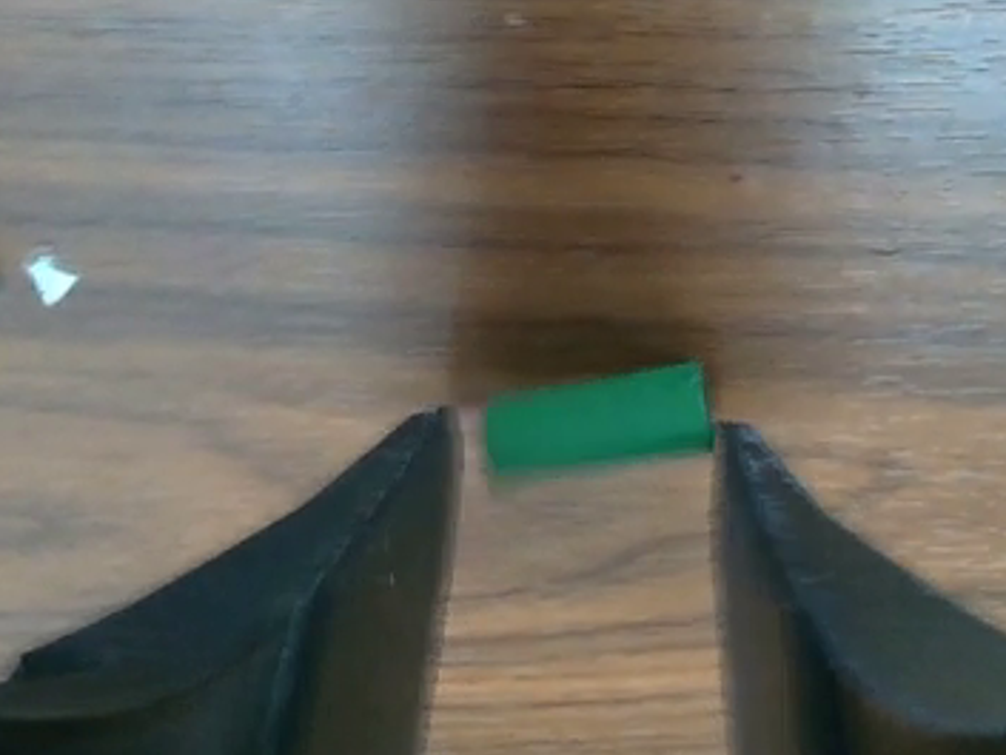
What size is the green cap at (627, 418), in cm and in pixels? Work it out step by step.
Real size: about 3.0 cm
Edge pixels: (485, 444), (704, 405)
Apparent size = sqrt((704 - 485)^2 + (444 - 405)^2) = 222 px
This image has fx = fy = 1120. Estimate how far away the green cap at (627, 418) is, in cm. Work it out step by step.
Distance = focal length * real size / apparent size = 1120 * 3.0 / 222 = 15.1 cm
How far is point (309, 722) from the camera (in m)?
0.08
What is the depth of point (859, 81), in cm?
13.0
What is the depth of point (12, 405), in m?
0.16
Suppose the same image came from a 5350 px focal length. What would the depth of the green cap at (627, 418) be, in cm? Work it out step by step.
Distance = focal length * real size / apparent size = 5350 * 3.0 / 222 = 72.3 cm
